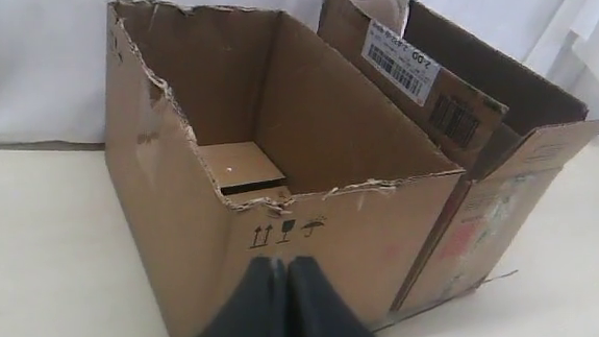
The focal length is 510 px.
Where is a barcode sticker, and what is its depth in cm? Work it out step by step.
Pixel: (390, 53)
Edge pixels: (386, 76), (410, 45)
Size in the image = √((410 − 386)² + (76 − 45)²) = 39 px
Actual size ≈ 3.8 cm
Depth = focal length × actual size / size in the image = 510 × 3.8 / 39 = 49.7 cm
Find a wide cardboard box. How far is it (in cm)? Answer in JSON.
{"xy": [253, 146], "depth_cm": 74.3}
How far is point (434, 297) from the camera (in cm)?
56.3
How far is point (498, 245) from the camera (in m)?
0.561
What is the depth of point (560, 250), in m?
0.718
